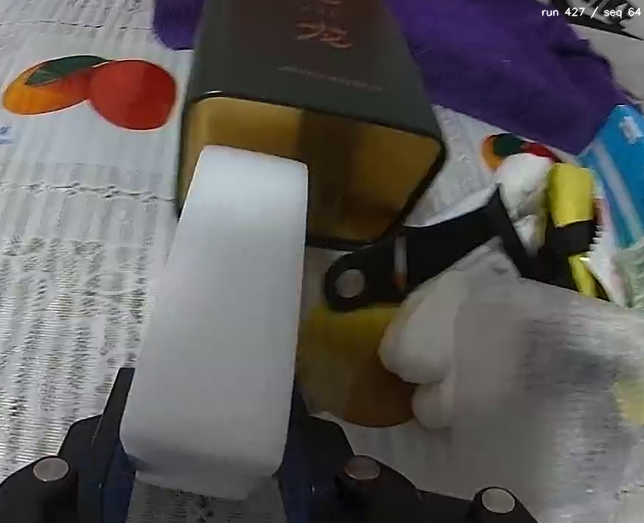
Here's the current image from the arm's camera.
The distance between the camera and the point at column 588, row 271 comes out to 14.5 cm.
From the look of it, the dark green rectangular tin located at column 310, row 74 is 12.5 cm from the camera.
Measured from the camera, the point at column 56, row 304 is 12.8 cm away.
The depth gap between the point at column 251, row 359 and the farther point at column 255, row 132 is 3.9 cm.
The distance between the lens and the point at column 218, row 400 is 7.9 cm.
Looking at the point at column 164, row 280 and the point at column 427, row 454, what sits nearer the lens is the point at column 164, row 280.
